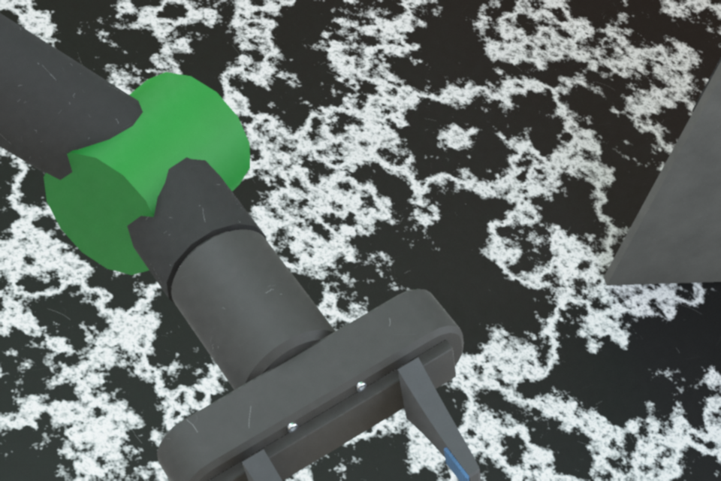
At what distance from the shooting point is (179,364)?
194.5 cm

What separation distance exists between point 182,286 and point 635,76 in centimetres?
183.6

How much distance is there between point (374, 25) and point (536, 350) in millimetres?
600

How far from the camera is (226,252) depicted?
28.74 inches

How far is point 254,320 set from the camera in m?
0.707

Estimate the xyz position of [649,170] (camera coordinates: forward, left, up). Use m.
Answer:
(2.355, -0.414, 0.101)

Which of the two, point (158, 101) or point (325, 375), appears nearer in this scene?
point (325, 375)

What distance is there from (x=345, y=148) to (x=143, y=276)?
14.65 inches

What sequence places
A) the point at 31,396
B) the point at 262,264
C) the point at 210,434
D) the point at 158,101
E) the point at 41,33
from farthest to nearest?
the point at 41,33
the point at 31,396
the point at 158,101
the point at 262,264
the point at 210,434

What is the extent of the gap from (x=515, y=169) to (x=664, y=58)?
0.388 meters

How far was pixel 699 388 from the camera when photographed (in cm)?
210.9

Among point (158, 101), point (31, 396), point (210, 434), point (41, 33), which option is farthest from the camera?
point (41, 33)

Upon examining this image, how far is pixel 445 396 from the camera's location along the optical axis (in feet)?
6.583

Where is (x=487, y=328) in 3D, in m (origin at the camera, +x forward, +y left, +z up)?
(2.092, -0.161, -0.112)

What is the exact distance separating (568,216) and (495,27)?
14.72 inches

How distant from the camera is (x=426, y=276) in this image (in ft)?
6.974

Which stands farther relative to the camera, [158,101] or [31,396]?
[31,396]

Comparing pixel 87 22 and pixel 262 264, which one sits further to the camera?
pixel 87 22

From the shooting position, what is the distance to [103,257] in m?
0.791

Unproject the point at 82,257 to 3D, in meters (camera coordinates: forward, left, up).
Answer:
(2.015, 0.341, -0.021)

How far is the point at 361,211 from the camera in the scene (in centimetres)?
217.2

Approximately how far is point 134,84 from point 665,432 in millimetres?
840

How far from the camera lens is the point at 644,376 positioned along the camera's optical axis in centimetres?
210.1
